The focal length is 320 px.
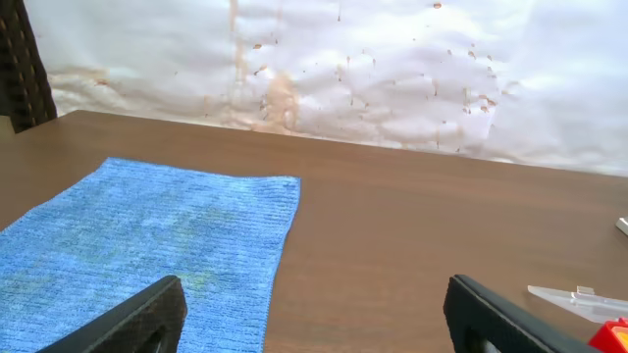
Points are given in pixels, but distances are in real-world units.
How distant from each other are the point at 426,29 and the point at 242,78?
330 mm

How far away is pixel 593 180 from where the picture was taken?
0.566 meters

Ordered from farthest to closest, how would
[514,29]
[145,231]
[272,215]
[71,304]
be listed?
[514,29] > [272,215] > [145,231] > [71,304]

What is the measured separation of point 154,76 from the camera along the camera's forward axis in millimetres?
611

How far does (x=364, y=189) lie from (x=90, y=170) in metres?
0.397

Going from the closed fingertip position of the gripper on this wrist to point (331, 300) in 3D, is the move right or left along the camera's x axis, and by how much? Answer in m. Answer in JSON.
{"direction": "right", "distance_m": 0.022}

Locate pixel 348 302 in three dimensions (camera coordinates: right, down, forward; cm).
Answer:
(3.9, 11.8, 29.9)

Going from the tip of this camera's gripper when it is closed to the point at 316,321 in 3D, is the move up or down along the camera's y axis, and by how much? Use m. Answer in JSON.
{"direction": "down", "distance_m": 0.091}

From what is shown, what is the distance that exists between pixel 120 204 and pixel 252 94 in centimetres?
31.4

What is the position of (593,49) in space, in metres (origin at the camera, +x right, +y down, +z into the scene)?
(0.463, -0.207, 0.512)

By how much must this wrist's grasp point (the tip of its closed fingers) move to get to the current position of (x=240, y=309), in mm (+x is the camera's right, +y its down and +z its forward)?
(-59, 81, 183)

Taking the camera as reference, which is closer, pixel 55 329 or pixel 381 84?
pixel 55 329

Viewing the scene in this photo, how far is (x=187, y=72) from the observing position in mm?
599

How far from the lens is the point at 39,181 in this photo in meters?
0.416

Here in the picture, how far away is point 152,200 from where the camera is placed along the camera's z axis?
1.312 feet

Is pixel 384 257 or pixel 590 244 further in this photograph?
pixel 590 244

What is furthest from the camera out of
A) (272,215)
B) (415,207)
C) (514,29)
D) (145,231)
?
(514,29)

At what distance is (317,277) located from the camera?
1.052 ft

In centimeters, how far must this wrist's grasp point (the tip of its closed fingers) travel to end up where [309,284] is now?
22.7

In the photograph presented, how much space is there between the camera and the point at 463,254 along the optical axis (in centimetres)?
37.0

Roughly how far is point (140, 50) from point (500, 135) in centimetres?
68.9

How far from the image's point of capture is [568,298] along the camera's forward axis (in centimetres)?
32.6

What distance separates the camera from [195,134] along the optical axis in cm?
58.7

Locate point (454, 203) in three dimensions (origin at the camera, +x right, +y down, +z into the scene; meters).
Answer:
(0.215, 0.038, 0.464)

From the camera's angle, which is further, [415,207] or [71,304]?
[415,207]

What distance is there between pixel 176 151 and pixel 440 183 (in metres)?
0.433

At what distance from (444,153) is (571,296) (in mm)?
329
